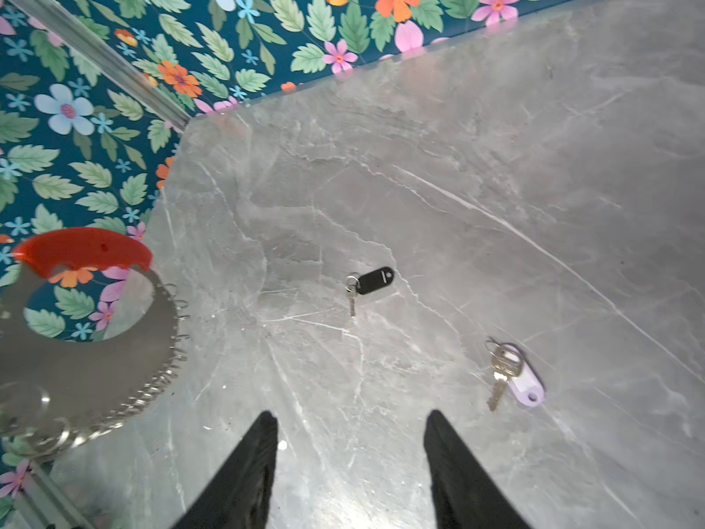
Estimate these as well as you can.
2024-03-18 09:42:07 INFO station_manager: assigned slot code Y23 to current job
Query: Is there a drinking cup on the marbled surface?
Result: No, there is no cup on the marbled surface.
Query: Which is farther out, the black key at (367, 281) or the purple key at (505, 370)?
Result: the black key
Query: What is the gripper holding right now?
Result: Nothing; its fingers are open and empty.
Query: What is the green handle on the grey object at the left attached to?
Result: The handle is red, not green; it's on a grey rounded piece.
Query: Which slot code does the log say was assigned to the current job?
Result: The log says slot code Y23 was assigned.
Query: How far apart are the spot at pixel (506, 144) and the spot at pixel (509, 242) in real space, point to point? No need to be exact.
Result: roughly 11 cm
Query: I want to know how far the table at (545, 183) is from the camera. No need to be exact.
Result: roughly 30 cm
